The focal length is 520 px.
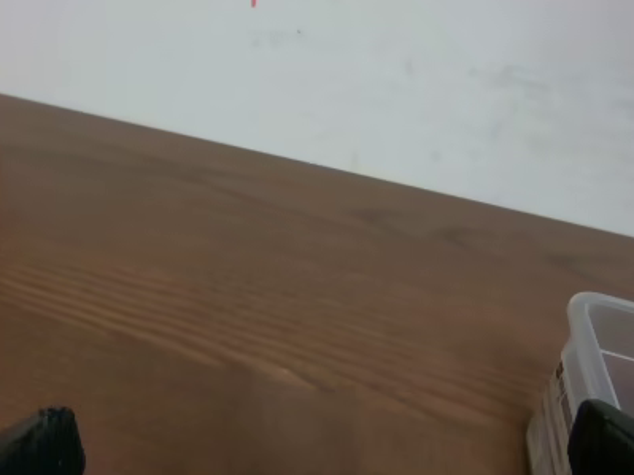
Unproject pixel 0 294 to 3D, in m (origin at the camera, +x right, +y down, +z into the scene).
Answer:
(-0.217, 0.039, 0.349)

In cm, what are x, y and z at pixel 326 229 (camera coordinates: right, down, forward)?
(0.9, -0.7, 49.5)

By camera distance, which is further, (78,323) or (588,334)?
(78,323)

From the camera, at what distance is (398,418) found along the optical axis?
31.4 centimetres

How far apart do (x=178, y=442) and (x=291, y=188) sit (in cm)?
33.4

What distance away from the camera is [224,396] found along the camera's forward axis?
0.307 meters

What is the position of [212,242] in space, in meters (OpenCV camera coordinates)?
(-0.091, 0.004, 0.447)

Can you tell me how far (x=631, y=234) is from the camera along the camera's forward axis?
0.587 meters

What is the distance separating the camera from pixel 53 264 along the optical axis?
385 mm

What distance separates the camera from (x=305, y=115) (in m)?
0.597

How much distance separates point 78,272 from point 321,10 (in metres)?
0.358

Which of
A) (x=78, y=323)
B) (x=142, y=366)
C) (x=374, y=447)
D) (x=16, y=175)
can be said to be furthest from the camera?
(x=16, y=175)

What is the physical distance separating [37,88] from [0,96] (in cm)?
5.4

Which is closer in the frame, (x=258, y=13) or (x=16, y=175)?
(x=16, y=175)

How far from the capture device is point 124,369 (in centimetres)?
31.1

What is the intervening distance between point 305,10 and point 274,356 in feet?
1.240

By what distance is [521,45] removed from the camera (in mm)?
520

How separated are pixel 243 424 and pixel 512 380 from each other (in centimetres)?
19.0

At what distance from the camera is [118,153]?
1.861 feet

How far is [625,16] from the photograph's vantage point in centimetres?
49.2

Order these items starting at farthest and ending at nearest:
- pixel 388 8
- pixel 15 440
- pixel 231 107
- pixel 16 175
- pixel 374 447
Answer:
1. pixel 231 107
2. pixel 388 8
3. pixel 16 175
4. pixel 374 447
5. pixel 15 440

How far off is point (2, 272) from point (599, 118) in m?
0.568

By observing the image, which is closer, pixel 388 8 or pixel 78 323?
pixel 78 323
